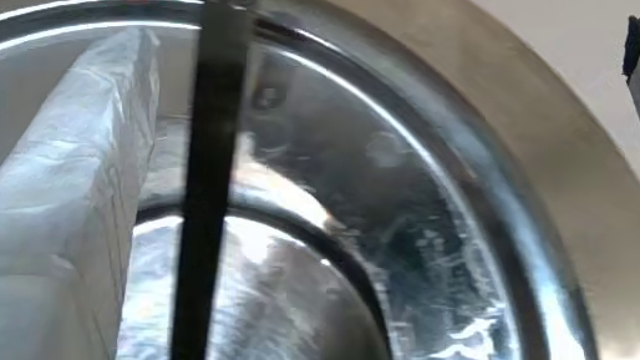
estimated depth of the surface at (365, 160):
22.5 cm
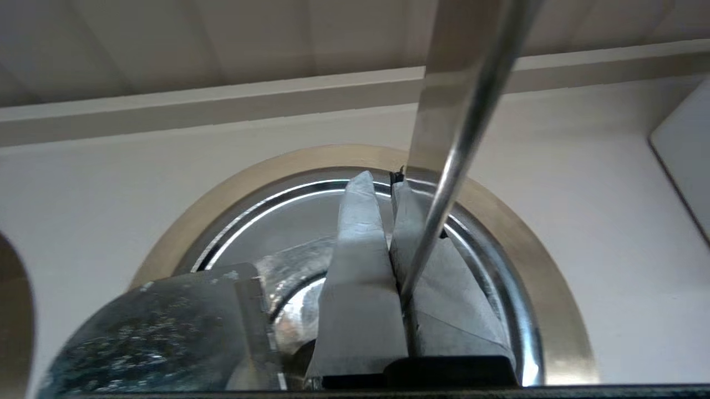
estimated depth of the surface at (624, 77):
32.6 cm
